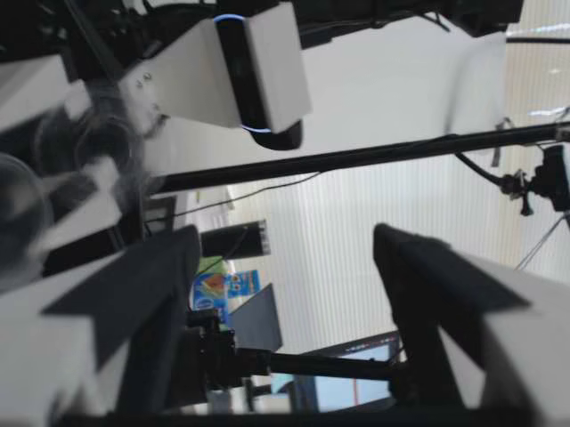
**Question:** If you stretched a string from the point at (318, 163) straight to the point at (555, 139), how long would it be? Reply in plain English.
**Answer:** roughly 31.5 cm

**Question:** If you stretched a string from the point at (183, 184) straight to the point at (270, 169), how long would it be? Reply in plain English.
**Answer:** roughly 11.4 cm

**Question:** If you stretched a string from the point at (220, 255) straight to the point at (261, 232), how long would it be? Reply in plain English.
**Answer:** roughly 10.8 cm

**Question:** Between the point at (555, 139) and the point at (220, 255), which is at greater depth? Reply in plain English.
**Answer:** It's the point at (220, 255).

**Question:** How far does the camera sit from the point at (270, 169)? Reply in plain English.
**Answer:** The camera is 75.1 cm from the point at (270, 169).

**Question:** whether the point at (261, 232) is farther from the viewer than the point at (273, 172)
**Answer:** Yes.

